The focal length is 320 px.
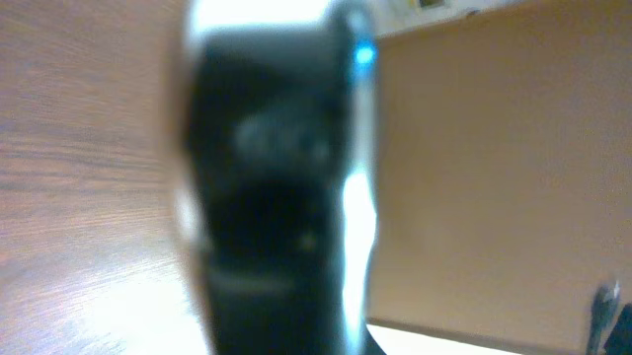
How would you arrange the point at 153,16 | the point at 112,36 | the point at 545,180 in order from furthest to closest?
the point at 545,180, the point at 153,16, the point at 112,36

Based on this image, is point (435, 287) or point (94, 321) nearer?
point (94, 321)

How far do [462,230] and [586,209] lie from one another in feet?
0.852

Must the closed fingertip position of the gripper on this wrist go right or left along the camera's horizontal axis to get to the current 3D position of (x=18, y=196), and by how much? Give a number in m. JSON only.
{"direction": "left", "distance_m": 0.189}

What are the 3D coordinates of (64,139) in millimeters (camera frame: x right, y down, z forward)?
(-181, -28, 228)

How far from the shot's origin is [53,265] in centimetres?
21.8

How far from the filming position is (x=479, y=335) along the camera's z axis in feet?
2.596

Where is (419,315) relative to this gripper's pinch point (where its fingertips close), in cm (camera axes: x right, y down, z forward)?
(27.7, 33.5, 76.3)

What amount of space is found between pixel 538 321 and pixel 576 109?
496 mm

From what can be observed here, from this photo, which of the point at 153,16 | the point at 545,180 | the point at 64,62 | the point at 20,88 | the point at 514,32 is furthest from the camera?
the point at 514,32

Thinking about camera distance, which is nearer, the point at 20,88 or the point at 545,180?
the point at 20,88

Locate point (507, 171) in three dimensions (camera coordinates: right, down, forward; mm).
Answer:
(466, -18, 779)

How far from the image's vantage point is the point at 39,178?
0.699 ft

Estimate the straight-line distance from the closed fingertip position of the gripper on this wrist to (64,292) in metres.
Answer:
0.223

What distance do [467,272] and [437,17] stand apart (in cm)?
65.2

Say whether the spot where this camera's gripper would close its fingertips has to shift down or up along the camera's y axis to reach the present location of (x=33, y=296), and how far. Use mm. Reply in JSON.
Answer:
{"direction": "down", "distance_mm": 43}

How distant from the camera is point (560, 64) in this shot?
0.744m

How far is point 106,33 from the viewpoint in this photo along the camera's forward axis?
260 mm

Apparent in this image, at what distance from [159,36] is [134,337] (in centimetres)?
27.5

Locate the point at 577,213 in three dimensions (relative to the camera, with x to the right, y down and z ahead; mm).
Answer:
(584, 79, 711)

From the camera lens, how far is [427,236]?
860 millimetres

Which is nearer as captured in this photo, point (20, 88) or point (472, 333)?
point (20, 88)

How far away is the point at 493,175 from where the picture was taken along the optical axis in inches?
31.21

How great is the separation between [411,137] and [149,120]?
73.5cm

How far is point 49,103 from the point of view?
8.71 inches

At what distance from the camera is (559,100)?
2.425 feet

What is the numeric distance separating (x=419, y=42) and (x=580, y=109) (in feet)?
1.381
